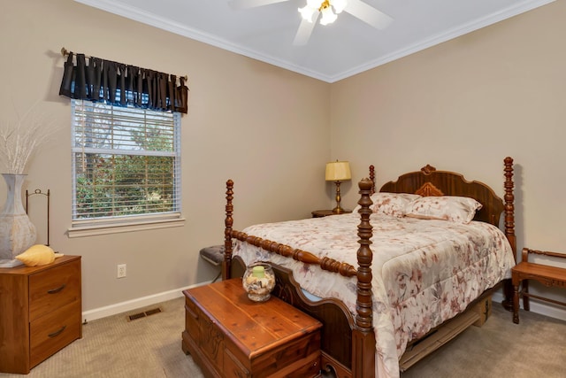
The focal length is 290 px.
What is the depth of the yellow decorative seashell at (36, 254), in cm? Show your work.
Endpoints: (16, 259), (62, 254)
Actual size ≈ 30.9 cm
Apparent size = √((62 − 16)² + (259 − 254)²) = 46 px
Distance = focal length × actual size / apparent size = 290 × 30.9 / 46 = 194.8 cm
